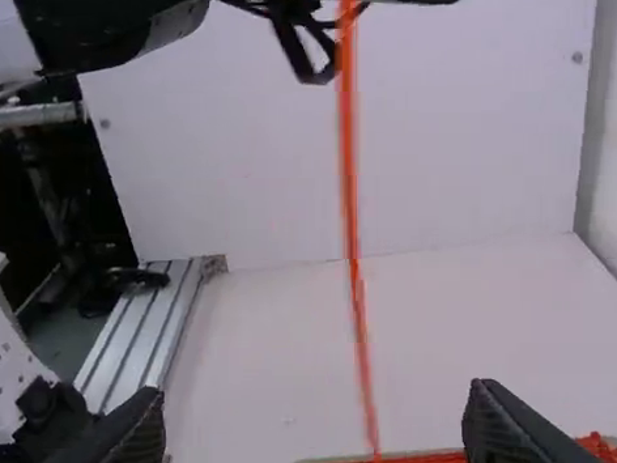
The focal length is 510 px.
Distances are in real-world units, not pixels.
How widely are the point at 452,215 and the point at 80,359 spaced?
151.9cm

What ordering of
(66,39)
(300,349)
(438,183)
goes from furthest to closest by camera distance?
(438,183), (300,349), (66,39)

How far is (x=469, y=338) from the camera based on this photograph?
709 mm

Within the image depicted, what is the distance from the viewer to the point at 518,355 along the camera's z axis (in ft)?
2.193

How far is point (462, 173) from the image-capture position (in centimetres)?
84.8

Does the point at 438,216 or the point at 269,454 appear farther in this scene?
the point at 438,216

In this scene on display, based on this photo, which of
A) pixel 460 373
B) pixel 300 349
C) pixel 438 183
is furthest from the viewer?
pixel 438 183

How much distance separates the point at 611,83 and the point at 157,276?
2.558 ft

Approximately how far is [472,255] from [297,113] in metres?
0.385

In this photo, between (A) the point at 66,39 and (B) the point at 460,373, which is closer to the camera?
(A) the point at 66,39

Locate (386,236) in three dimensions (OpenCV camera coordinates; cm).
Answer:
(13.7, 0.8, 90.5)

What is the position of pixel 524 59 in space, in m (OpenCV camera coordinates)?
(0.327, -0.259, 0.761)

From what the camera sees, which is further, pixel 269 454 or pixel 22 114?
pixel 22 114

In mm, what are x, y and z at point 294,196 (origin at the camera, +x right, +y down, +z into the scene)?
(-23, -59, 870)

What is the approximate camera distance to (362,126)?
0.812m

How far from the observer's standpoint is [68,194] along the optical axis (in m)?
2.061

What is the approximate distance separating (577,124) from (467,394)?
47.5 cm

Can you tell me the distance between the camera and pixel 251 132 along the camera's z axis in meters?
0.818

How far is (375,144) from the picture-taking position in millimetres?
826

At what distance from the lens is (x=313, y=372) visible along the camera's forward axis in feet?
2.279

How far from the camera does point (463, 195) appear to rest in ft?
2.844

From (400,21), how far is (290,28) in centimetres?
60.2

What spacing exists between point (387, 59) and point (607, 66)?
13.25 inches
